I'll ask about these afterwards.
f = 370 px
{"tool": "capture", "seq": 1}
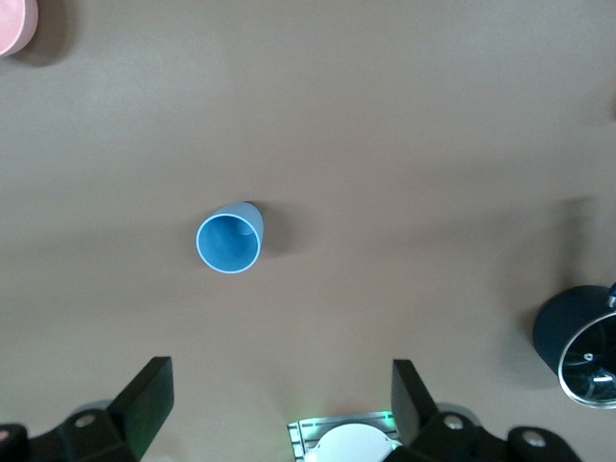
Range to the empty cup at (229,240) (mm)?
about 524 millimetres
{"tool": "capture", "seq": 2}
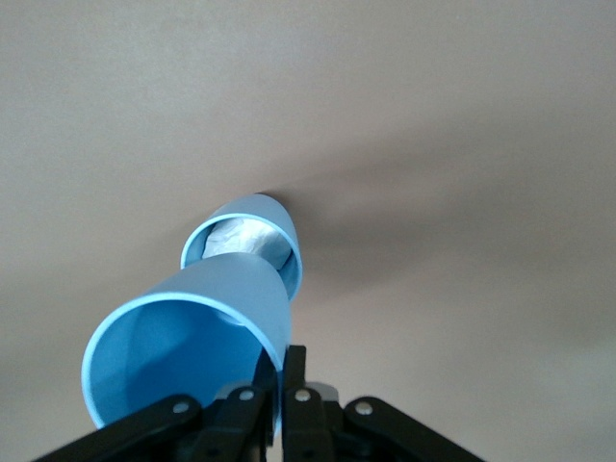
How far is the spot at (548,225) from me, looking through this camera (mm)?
about 345 millimetres
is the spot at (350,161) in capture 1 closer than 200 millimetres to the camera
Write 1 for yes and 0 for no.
0
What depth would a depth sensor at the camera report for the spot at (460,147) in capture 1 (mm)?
about 516 millimetres
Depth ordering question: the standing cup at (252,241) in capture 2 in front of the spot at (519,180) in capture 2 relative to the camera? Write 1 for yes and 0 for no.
1
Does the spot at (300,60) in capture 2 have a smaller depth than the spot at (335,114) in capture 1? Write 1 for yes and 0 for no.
1
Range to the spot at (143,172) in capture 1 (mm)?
about 529 millimetres
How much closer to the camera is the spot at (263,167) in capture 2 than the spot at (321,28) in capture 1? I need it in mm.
150 millimetres
